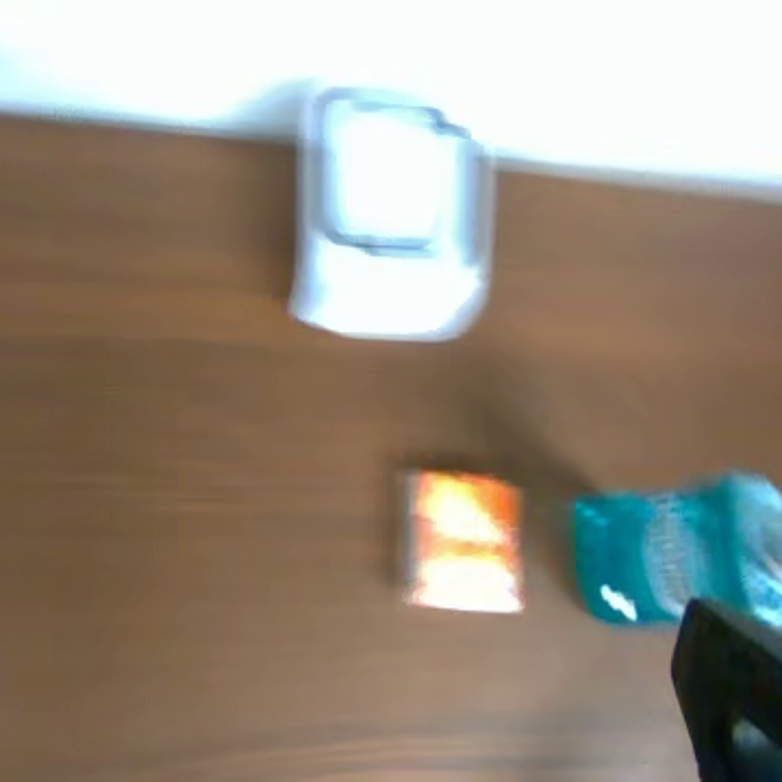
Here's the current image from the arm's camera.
**Would you mind estimating how wide the small box at <465, 507> is?
a. 117 mm
b. 207 mm
c. 66 mm
d. 38 mm**
c

**Depth-wise, which is further back, the blue bottle at <715, 539> or the small box at <465, 507>?
a. the small box
b. the blue bottle**
a

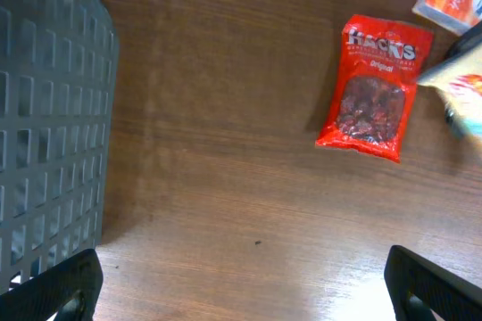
**Would you mind estimating how wide the snack bag at <386, 45> is?
a. 94 mm
b. 45 mm**
a

